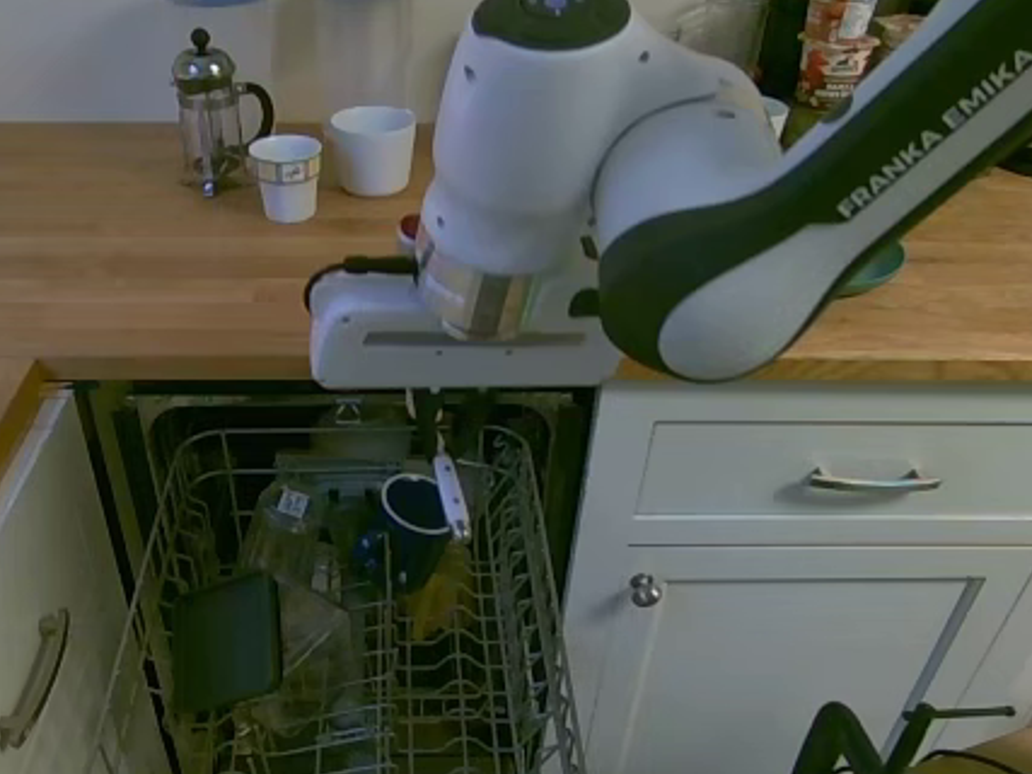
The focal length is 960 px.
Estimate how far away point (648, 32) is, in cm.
45.1
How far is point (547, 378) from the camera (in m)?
0.632
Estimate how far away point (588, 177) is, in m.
0.483
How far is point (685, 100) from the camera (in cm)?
46.3
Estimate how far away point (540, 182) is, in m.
0.469
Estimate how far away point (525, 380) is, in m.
0.632
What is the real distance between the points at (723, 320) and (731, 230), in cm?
4.0
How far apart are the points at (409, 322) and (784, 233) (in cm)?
23.4
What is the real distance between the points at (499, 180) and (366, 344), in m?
0.153
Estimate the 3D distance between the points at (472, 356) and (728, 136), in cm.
21.0
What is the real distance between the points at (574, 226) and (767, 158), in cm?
10.5
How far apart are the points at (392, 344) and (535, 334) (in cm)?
9.0
